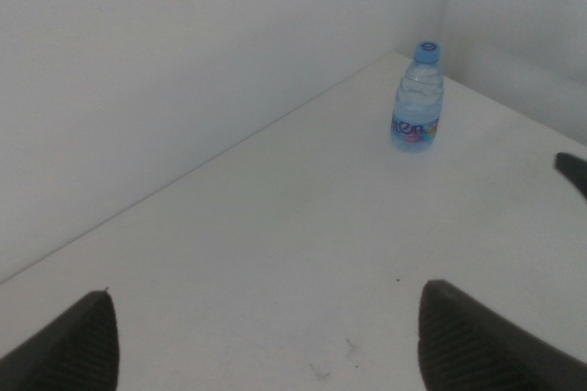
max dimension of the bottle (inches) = 6
